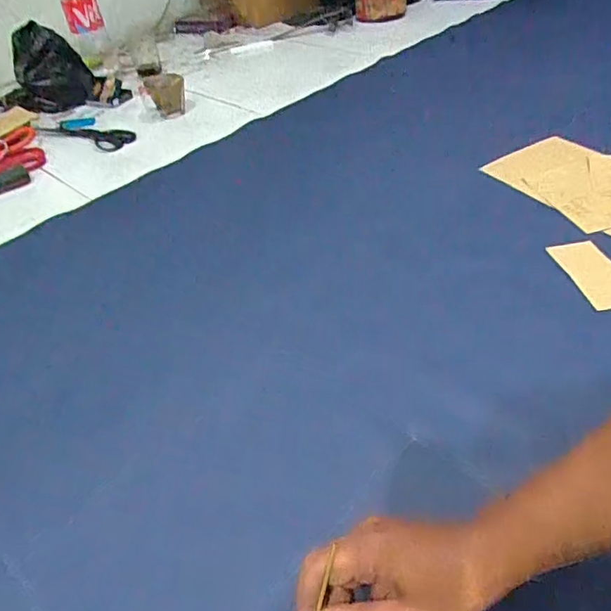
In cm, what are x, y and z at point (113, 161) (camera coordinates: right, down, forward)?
(-34.3, -25.8, 92.9)

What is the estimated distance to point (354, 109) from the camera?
3.442 feet

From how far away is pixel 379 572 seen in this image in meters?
0.32

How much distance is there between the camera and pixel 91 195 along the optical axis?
0.86m

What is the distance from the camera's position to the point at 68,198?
85.6 centimetres

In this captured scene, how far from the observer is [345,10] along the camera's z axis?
1.35m

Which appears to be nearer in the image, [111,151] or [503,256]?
[503,256]

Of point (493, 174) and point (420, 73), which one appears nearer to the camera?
point (493, 174)

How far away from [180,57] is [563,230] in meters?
1.05

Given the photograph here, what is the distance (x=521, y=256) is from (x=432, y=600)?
0.47 m

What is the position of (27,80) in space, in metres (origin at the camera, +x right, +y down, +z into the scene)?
(-0.580, -0.470, 1.089)

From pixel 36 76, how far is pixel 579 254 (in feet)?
3.55

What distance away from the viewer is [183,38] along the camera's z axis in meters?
1.43

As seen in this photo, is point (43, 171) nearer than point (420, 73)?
Yes

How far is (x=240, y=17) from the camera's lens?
1523 mm

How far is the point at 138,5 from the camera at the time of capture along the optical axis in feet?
4.92

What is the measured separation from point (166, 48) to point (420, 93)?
25.90 inches

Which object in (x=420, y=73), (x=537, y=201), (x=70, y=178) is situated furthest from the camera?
(x=420, y=73)

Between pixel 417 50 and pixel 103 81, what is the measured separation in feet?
2.52

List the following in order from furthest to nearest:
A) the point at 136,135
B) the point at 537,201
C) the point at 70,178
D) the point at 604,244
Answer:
the point at 136,135 → the point at 70,178 → the point at 537,201 → the point at 604,244

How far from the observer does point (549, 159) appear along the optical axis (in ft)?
2.59

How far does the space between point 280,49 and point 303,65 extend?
2.86 inches

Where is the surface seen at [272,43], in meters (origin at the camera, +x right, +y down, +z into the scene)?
(-0.086, -0.682, 1.345)
